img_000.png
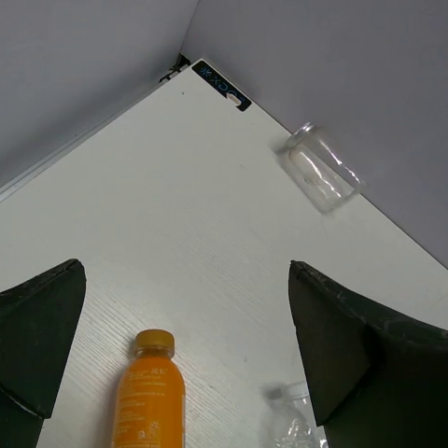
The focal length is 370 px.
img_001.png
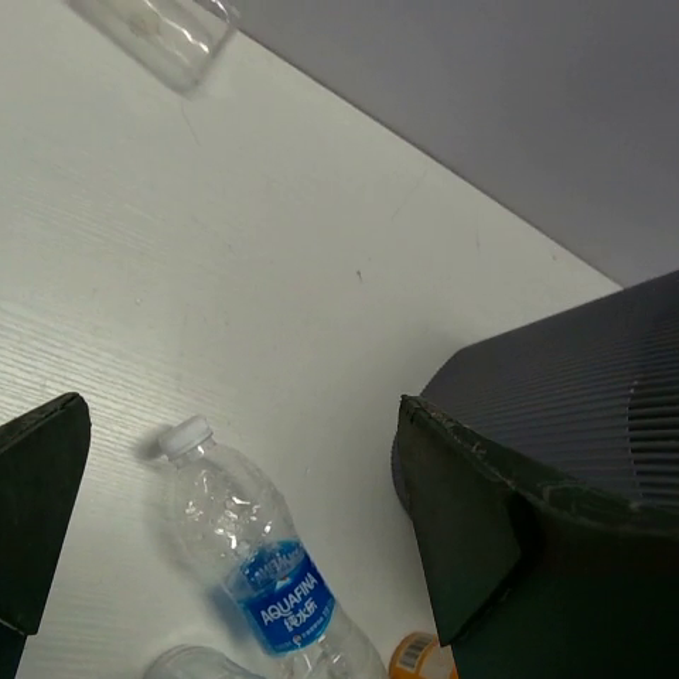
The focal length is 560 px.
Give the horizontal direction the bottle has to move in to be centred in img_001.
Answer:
Right
